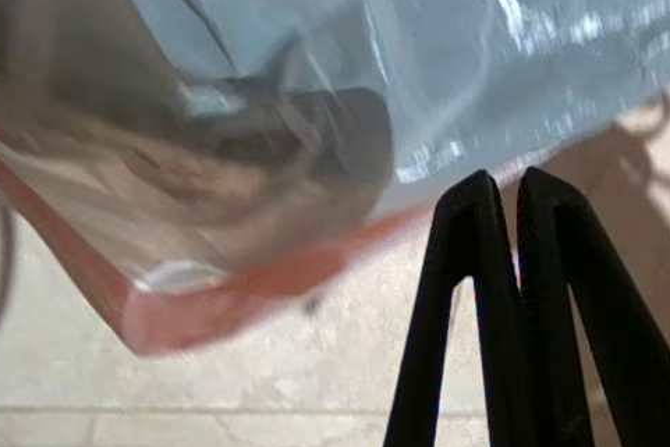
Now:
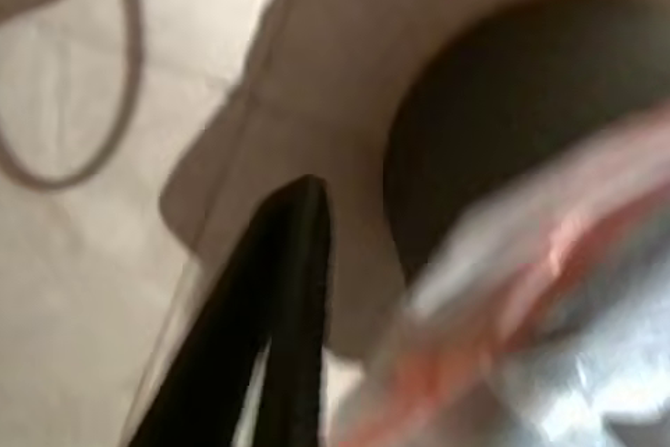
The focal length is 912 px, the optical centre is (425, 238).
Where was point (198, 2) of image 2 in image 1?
out of view
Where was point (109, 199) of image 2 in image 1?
out of view
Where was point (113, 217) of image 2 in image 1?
out of view
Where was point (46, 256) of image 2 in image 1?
out of view
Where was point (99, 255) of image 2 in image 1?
out of view
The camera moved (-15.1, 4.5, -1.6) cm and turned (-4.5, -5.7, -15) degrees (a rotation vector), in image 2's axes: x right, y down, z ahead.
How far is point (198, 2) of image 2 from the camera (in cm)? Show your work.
Same point in image 1: out of view, so can't triangulate
Depth ≈ 42.3 cm
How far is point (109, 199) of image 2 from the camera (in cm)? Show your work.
Same point in image 1: out of view, so can't triangulate
Depth ≈ 45.9 cm
